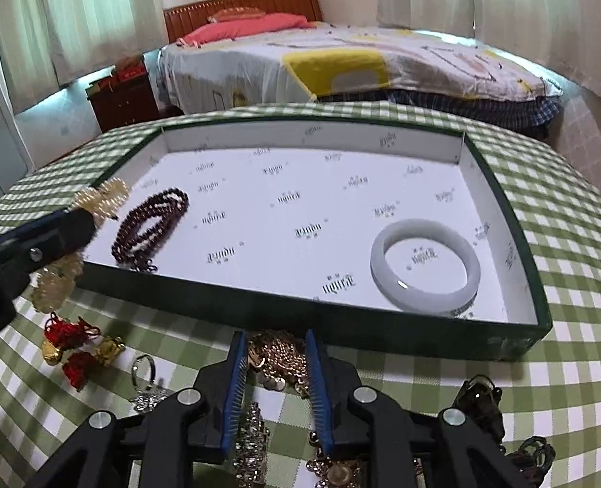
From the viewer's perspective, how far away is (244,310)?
13.2cm

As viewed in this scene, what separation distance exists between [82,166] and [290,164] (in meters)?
0.345

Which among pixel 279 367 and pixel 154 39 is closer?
pixel 279 367

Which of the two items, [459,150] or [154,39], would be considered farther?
[154,39]

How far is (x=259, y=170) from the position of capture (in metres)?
0.264

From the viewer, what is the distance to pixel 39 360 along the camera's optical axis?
129 mm

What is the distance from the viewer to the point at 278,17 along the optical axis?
171.9cm

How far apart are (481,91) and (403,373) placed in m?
0.884

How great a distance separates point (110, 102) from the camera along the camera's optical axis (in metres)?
1.581

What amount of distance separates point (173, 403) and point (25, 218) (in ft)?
1.321

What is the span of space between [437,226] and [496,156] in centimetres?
17.9

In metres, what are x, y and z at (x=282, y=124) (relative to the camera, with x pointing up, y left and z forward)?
(0.121, 0.016, 0.282)

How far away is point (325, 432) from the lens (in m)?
0.067

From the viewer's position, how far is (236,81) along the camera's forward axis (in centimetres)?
61.1

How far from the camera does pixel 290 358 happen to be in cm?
13.0

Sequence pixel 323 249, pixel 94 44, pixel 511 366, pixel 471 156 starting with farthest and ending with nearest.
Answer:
pixel 94 44, pixel 471 156, pixel 323 249, pixel 511 366

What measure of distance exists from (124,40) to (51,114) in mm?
836

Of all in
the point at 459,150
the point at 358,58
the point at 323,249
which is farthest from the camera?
the point at 358,58

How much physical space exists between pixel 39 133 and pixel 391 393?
9.207 ft

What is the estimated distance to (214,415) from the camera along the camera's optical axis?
69 mm

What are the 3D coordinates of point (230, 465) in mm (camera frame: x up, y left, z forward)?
(-93, 28, 97)

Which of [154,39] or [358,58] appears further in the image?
[154,39]

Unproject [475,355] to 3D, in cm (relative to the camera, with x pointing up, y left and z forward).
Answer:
(-5.2, -8.8, 12.0)
